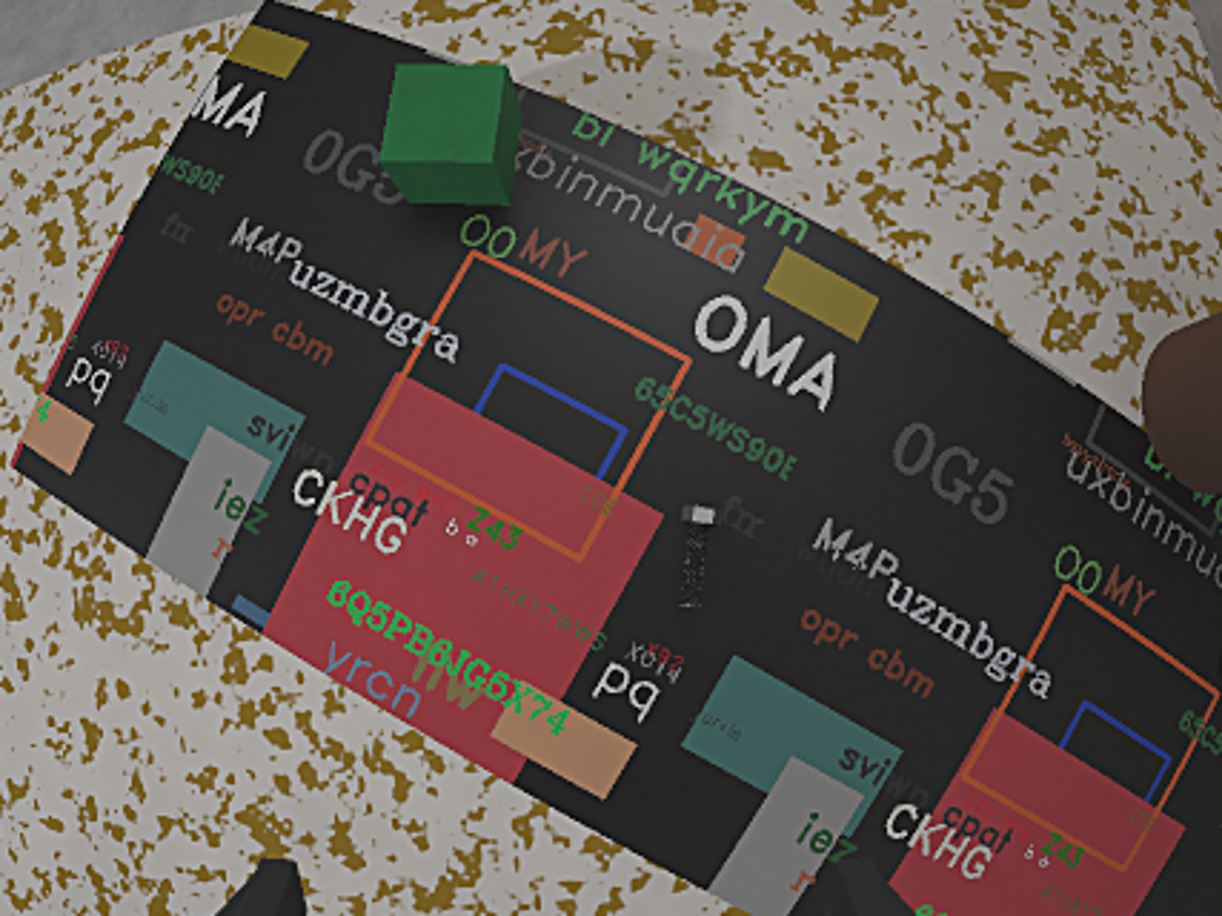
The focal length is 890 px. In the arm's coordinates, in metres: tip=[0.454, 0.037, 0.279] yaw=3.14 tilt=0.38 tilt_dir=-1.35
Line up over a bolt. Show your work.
Bolt: at (696, 551)
Going straight down, the gripper lands at: (615, 684)
Gap right in the image ≈ 0.030 m
Gap up in the image ≈ 0.049 m
Image right, in the arm's axes = (cos(yaw), sin(yaw)) = (cos(3.14), sin(3.14)) = (-1.000, 0.002)
Image up, in the arm's axes = (-sin(yaw), cos(yaw)) = (-0.002, -1.000)
Move = gap right × image right + gap up × image up = 0.030 × (-1.000, 0.002) + 0.049 × (-0.002, -1.000) = (-0.030, -0.049) m
Goal = tip + move = (0.454, 0.037) + (-0.030, -0.049) = (0.424, -0.012) m
Length of the move = √((-0.030)² + (-0.049)²) = 0.057 m
Lined up already (within 0.02 m)? 0.057 ≥ 0.02, so no
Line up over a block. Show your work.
Block: at (453, 133)
Going straight down, the gripper lands at: (615, 684)
Gap right in the image ≈ -0.052 m
Gap up in the image ≈ 0.199 m
Image right, in the arm's axes = (cos(yaw), sin(yaw)) = (cos(3.14), sin(3.14)) = (-1.000, 0.002)
Image up, in the arm's axes = (-sin(yaw), cos(yaw)) = (-0.002, -1.000)
Move = gap right × image right + gap up × image up = -0.052 × (-1.000, 0.002) + 0.199 × (-0.002, -1.000) = (0.052, -0.199) m
Goal = tip + move = (0.454, 0.037) + (0.052, -0.199) = (0.506, -0.162) m
Length of the move = √(0.052² + (-0.199)²) = 0.206 m
Lined up already (within 0.02 m)? 0.206 ≥ 0.02, so no
